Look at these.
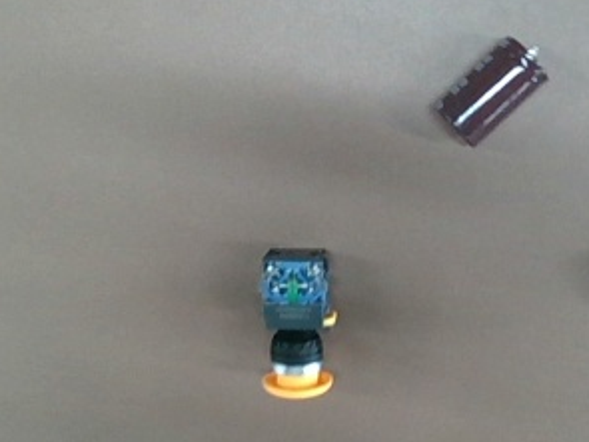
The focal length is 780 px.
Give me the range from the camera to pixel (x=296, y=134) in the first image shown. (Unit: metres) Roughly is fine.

0.42

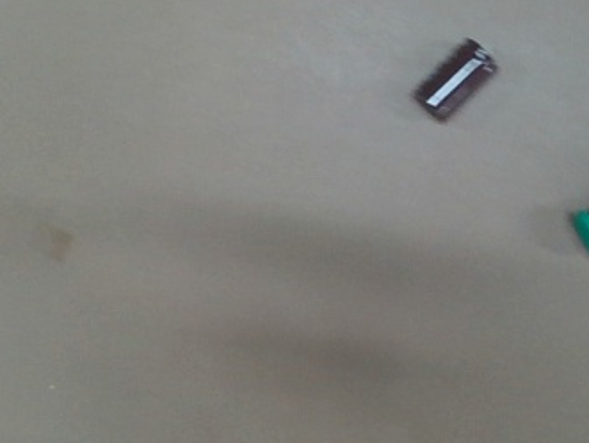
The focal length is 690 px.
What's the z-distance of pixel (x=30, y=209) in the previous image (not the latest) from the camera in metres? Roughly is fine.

0.45

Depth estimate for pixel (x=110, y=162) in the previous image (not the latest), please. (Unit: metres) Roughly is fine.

0.43

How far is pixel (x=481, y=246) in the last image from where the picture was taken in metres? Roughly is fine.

0.49

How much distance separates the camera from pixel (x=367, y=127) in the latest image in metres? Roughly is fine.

0.49

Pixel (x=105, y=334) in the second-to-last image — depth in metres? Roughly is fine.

0.46

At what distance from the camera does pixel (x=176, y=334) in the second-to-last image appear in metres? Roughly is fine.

0.45

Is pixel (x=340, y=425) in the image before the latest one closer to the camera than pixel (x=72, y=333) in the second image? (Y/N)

Y

